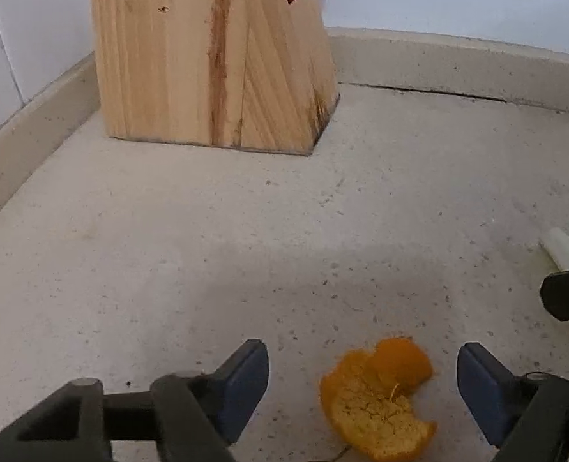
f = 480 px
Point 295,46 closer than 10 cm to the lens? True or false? false
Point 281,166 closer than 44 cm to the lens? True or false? true
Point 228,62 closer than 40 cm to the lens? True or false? true
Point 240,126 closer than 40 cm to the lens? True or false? true
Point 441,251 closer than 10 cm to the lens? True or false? false
